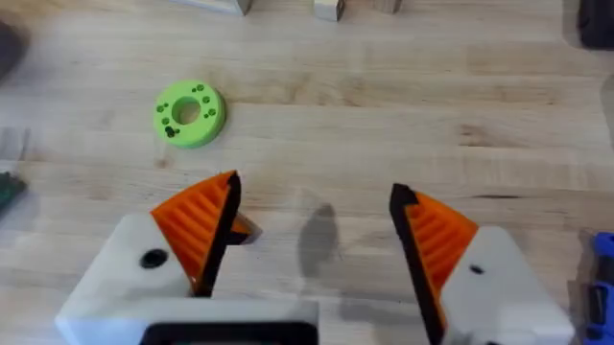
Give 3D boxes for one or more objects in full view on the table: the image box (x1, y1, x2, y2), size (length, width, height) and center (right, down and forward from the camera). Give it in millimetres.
green plastic ring: [154, 80, 225, 148]; [89, 86, 26]; [-146, -71, 444] mm

